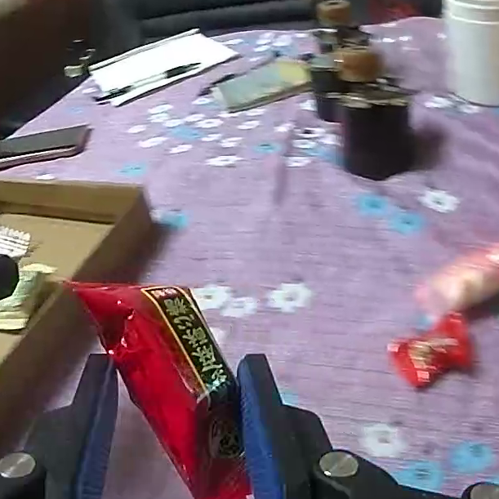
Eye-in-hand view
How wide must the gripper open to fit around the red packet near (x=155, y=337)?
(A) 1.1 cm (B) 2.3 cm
B
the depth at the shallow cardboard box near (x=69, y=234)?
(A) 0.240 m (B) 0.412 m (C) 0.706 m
B
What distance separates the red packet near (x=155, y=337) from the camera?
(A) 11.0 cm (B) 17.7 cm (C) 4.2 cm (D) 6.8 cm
A
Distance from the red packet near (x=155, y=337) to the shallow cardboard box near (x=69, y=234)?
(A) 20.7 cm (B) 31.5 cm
B
